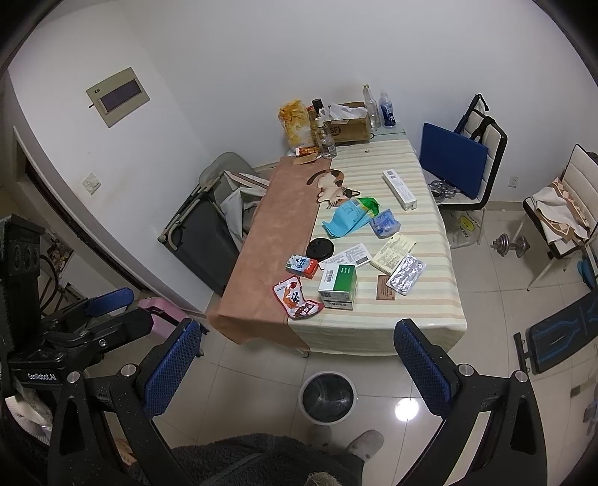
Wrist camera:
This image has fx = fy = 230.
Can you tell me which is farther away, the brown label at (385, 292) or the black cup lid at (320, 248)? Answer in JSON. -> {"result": "black cup lid"}
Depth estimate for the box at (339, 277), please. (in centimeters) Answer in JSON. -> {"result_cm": 52.7}
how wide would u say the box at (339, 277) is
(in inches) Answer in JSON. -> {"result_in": 3.2}
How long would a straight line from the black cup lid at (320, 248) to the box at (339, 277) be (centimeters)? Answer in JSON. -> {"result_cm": 19.9}
